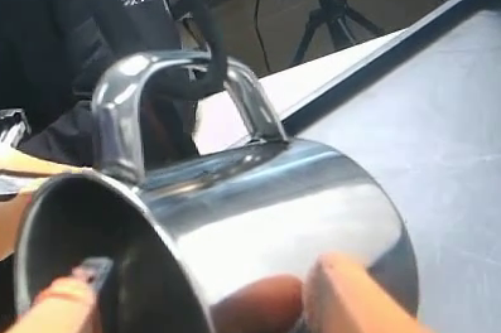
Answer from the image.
What is the vertical displacement of the shiny handle at column 117, row 93 from the gripper axis in the gripper's frame? Write numbers in words.
thirty-two millimetres up
By how much, and which way, is the shiny handle at column 117, row 93 off to the side of the gripper? Write numbers in words.
twenty-two millimetres to the left
Distance from the jaw tips to the shiny handle at column 117, row 93 along the approach axis? Write numbers in words.
thirty-two millimetres
